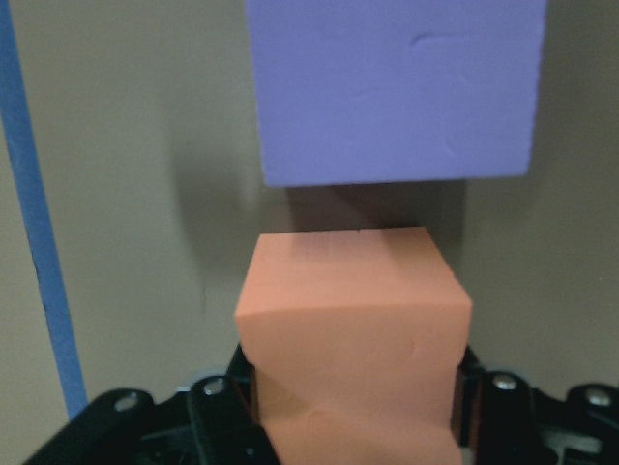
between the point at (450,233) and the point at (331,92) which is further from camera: My answer is the point at (450,233).
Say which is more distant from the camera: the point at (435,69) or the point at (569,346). I'd go with the point at (569,346).
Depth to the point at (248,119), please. Depth: 15.6 centimeters.
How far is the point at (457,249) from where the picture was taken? That's 17.3 centimeters.
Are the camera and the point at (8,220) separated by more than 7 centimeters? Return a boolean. True
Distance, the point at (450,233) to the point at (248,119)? About 8.5 centimeters apart.
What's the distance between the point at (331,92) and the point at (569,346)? Close to 15.9 centimeters.
